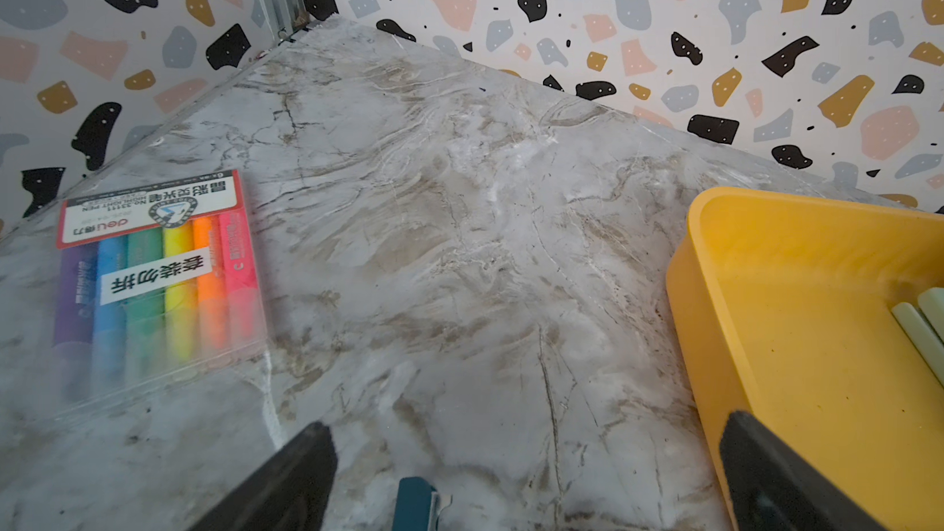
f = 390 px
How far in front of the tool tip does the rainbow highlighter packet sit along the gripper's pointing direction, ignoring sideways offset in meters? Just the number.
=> 0.123
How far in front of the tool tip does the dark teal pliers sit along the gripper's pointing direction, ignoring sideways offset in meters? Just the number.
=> 0.034
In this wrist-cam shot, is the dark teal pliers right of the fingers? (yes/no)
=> No.
